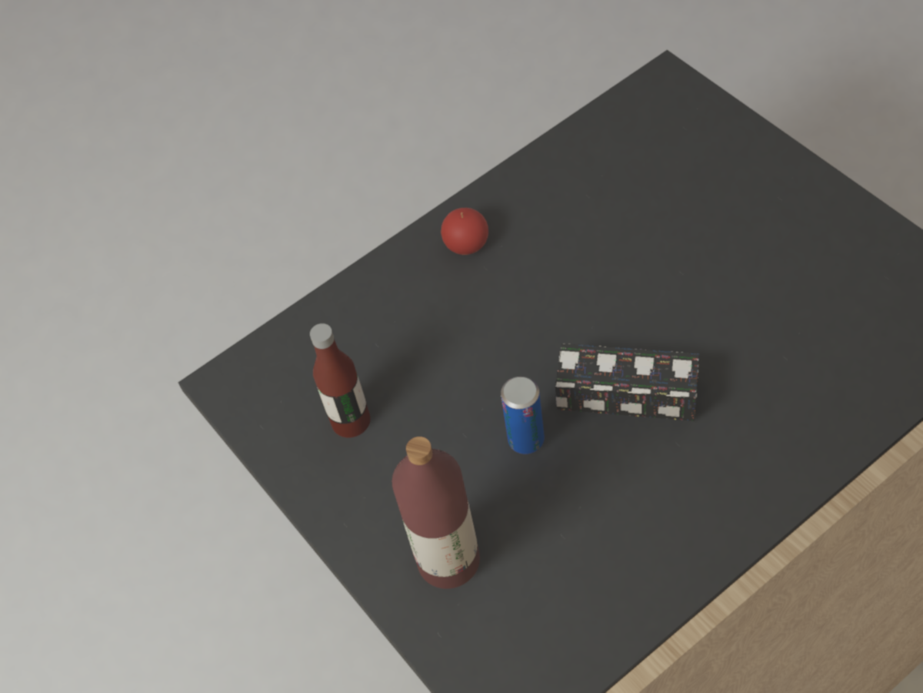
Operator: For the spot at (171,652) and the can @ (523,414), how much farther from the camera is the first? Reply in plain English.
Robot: 0.69 m more distance.
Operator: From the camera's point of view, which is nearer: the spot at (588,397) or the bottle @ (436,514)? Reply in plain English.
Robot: The bottle @ (436,514) is in front.
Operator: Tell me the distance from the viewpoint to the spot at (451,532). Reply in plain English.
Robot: Somewhere near 1.66 m.
